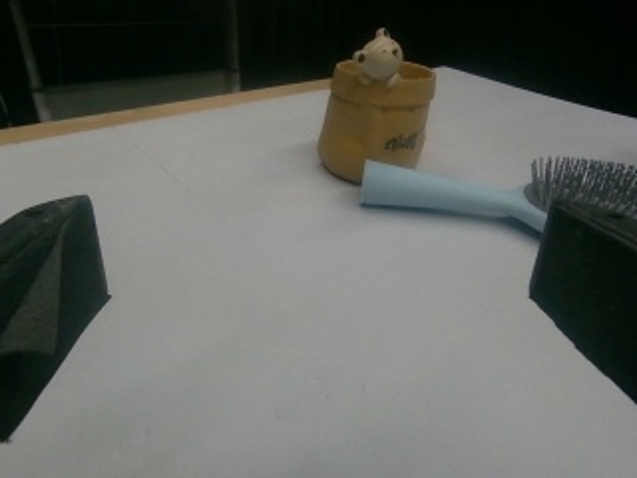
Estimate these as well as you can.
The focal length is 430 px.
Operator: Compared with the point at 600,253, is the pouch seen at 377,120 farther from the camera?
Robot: Yes
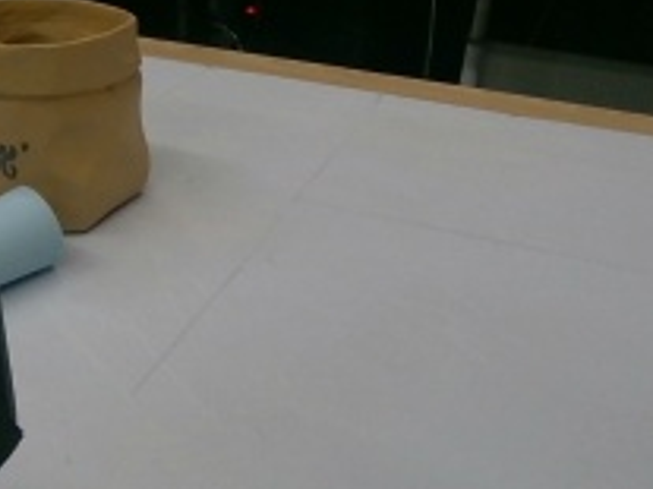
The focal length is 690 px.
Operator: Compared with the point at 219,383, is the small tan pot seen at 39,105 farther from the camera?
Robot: Yes
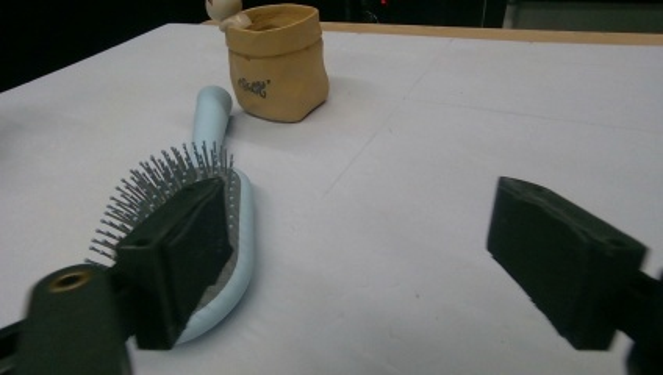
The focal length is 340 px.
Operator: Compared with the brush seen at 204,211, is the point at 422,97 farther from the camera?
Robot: Yes
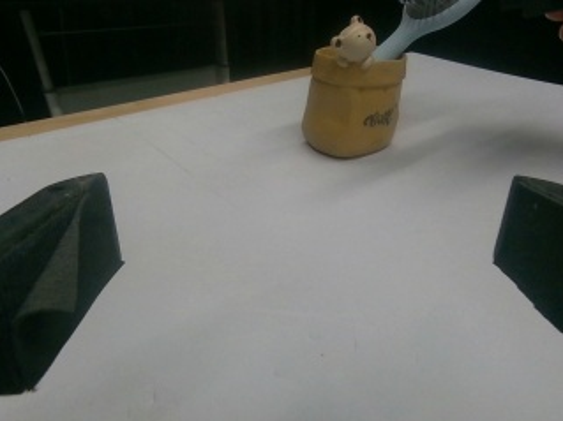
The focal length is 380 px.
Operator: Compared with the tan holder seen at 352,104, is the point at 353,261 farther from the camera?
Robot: No
